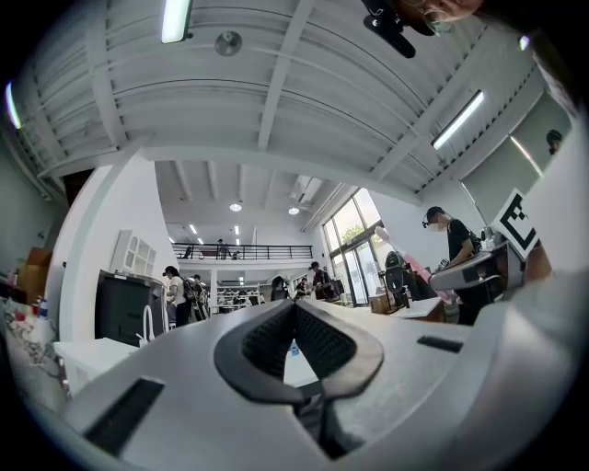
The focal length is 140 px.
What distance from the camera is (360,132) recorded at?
59.15 inches

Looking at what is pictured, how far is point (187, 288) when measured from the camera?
5.941 ft

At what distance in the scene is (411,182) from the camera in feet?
8.088

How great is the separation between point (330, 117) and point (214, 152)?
4.538 ft

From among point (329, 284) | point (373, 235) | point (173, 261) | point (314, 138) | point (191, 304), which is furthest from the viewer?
point (373, 235)

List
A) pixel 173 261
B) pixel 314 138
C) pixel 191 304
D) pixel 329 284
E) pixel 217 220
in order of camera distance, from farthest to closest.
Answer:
pixel 217 220
pixel 173 261
pixel 329 284
pixel 191 304
pixel 314 138

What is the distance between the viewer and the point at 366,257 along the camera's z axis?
4.932m

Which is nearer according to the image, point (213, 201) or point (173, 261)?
point (173, 261)

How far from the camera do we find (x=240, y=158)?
4.699ft

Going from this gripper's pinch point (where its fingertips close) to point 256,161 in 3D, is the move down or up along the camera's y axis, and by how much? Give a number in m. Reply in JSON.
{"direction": "up", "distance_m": 0.906}

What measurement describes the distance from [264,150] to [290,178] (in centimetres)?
512.6

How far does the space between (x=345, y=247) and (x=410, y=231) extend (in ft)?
10.138

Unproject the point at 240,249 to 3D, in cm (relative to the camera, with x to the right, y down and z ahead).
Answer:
(-278.7, 88.4, 705.8)

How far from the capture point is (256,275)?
7.147 m

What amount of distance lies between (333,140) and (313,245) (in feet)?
22.128

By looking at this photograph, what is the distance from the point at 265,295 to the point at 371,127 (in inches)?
306.18

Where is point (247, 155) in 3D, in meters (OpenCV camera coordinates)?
(-0.521, -0.886, 1.405)

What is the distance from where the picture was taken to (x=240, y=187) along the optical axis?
6.305 metres

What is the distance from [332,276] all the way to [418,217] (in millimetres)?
4636

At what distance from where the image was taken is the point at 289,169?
66.66 inches

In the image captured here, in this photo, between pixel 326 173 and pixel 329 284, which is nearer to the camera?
pixel 326 173

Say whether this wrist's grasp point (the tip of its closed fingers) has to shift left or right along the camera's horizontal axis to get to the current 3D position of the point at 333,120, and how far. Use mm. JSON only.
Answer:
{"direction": "right", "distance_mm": 472}

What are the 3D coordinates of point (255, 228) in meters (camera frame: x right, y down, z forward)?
(-2.140, -0.258, 7.673)

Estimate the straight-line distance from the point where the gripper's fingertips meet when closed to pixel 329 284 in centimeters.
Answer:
307.5

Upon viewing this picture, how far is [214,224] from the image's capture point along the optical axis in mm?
6744

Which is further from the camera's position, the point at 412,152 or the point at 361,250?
the point at 361,250

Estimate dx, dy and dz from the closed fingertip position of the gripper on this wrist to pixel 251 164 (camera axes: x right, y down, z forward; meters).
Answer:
(-0.507, -0.885, 1.421)
